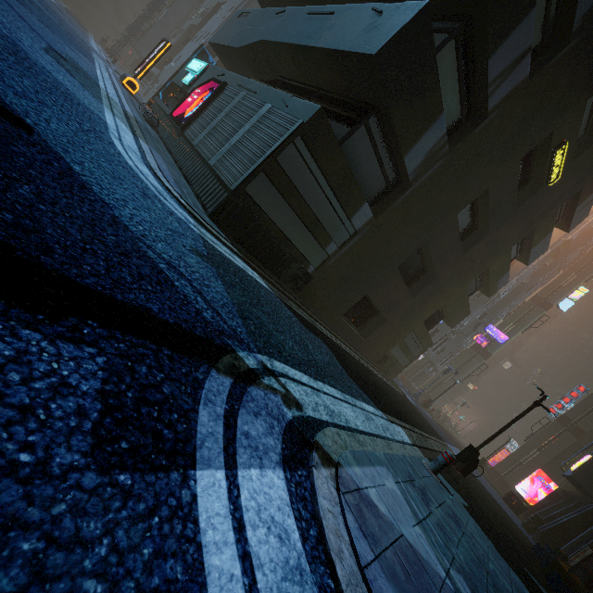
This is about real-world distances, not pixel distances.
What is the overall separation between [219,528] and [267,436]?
2.79ft

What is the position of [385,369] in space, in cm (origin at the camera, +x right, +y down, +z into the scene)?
(539, 438, 1788)

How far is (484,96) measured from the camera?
865 cm

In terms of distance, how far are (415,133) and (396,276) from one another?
5497 mm

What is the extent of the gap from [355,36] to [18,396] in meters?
9.25

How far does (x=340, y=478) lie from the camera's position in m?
2.46

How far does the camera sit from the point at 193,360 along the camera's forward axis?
206 centimetres

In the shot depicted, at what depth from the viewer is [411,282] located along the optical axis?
14.3 meters

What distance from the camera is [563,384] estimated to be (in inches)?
2987

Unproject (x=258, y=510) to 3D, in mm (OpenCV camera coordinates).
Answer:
(-199, 1105, 1534)

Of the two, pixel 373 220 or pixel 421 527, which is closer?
pixel 421 527

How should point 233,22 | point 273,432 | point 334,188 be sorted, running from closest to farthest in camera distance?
point 273,432 → point 334,188 → point 233,22

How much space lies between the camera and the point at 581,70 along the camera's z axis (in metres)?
9.71

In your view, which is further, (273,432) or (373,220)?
(373,220)

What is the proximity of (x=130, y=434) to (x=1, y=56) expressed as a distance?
4902 mm

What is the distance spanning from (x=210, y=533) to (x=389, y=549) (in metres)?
1.74

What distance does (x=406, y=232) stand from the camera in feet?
35.0

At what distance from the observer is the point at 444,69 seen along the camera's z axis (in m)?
7.92

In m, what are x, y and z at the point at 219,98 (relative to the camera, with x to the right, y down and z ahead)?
(-2.55, -6.53, 9.79)

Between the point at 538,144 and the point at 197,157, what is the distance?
13.2m

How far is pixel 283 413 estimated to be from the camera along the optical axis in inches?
104

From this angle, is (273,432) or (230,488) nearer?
(230,488)

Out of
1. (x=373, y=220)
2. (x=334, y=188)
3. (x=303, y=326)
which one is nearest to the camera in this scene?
(x=303, y=326)
